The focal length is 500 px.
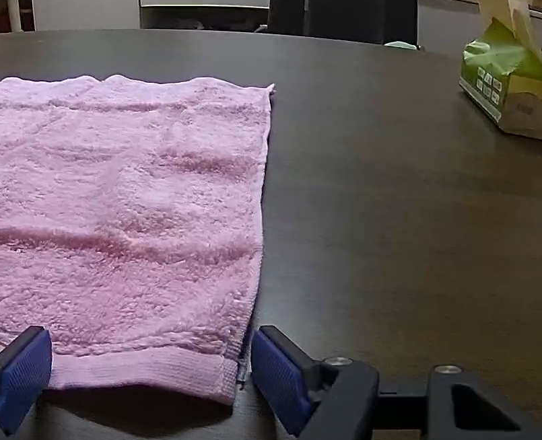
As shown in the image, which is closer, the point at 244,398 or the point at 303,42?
the point at 244,398

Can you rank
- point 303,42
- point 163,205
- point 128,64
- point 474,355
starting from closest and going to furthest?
point 474,355 → point 163,205 → point 128,64 → point 303,42

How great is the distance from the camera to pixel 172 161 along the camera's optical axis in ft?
0.961

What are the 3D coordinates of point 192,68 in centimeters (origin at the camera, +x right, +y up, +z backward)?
(-8.1, 16.4, -51.8)

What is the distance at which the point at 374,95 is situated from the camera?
0.473 meters

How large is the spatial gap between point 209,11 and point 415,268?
1.787 metres

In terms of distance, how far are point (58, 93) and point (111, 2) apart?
1.435 metres

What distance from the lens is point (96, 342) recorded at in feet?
0.543

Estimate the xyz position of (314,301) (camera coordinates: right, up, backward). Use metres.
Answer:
(0.018, -0.033, -0.203)

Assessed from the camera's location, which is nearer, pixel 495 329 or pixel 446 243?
pixel 495 329

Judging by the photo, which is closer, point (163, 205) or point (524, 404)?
point (524, 404)

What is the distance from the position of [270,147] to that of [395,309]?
0.168m

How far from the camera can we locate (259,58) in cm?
57.4

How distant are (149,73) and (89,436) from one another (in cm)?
42.4

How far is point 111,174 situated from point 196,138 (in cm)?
7.5

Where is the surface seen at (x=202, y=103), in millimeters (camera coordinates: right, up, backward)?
(-53, 93, -392)

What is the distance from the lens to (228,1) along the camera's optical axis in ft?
5.431

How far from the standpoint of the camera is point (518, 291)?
22.0 cm

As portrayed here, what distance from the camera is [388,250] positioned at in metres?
0.242

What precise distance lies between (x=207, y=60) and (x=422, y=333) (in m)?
0.444

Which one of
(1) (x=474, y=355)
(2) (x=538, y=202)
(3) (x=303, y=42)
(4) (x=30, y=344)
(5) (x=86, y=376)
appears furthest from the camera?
(3) (x=303, y=42)

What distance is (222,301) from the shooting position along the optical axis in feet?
0.600

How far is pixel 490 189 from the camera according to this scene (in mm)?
316
